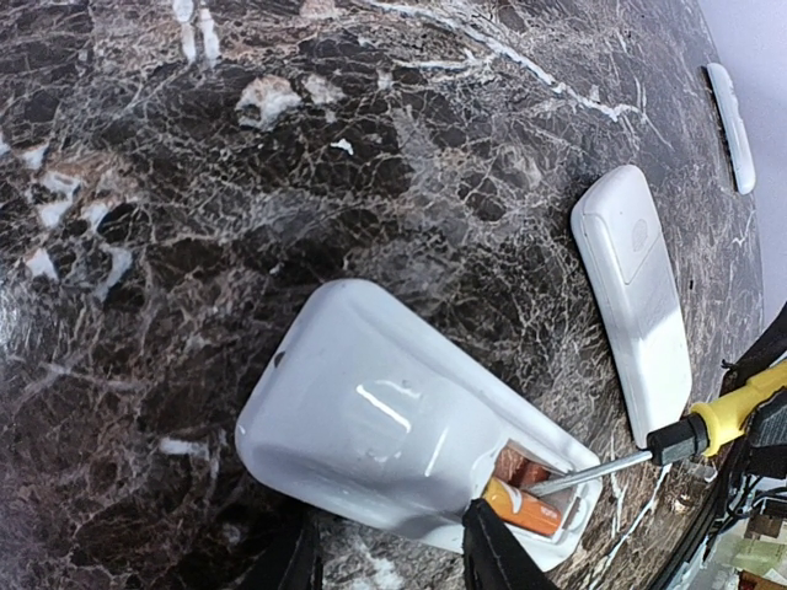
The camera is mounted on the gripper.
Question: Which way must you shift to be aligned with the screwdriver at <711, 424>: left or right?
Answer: Right.

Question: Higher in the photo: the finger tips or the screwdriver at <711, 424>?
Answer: In the photo, the screwdriver at <711, 424> appears higher than the finger tips.

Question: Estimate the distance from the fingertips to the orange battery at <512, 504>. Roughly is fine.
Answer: Looks like 0.04 meters.

